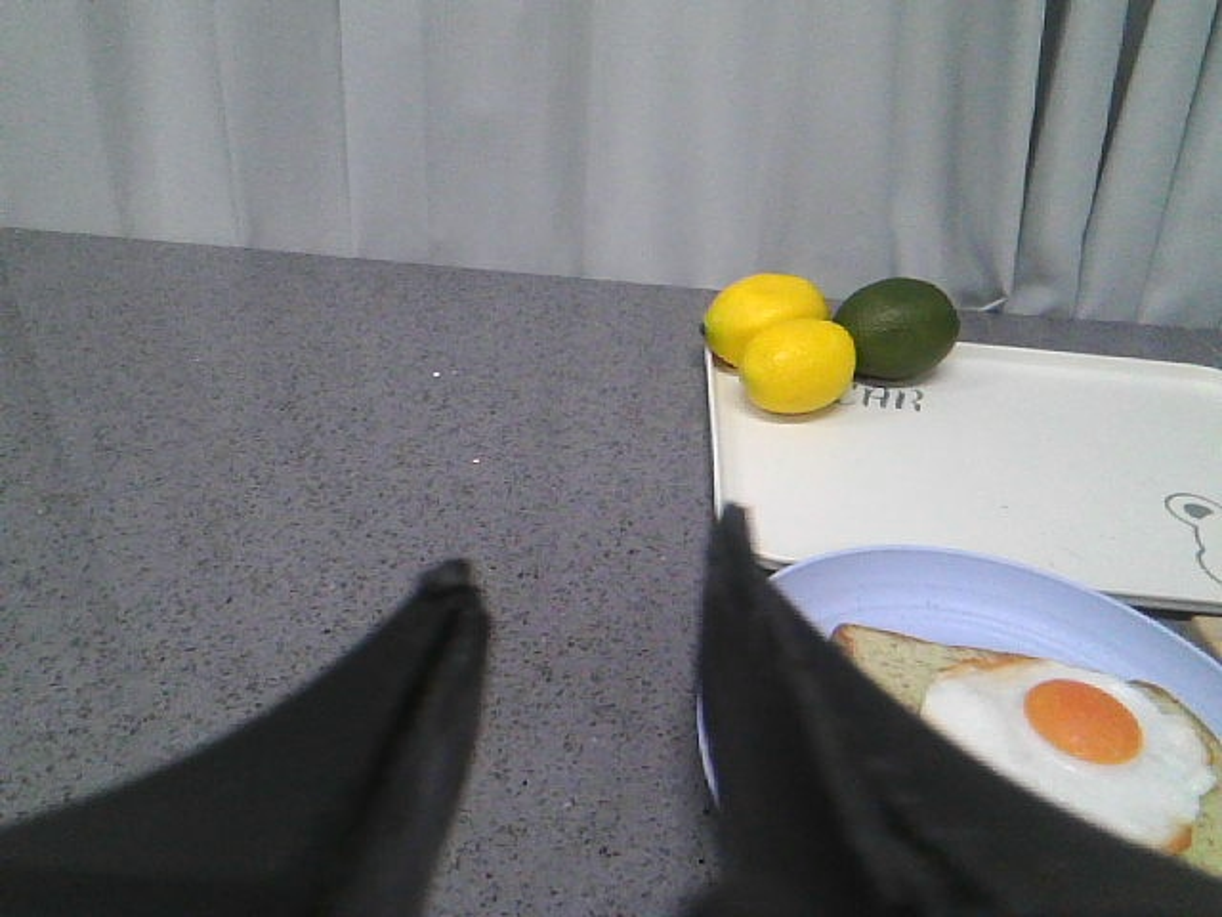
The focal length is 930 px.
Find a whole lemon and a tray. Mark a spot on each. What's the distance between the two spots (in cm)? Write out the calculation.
Whole lemon: at (757, 300), depth ≈ 60.3 cm
Tray: at (1072, 467), depth ≈ 55.8 cm
Gap across the image ≈ 20.7 cm
Depth gap = 60.3 - 55.8 = 4.5 cm
Straight-line distance = √(gap across the image² + depth gap²) = √(20.7² + 4.5²) = 21.2 cm
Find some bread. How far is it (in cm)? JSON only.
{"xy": [905, 663], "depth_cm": 37.7}
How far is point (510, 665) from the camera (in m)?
0.392
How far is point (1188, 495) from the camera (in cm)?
53.9
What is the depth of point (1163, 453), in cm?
57.8
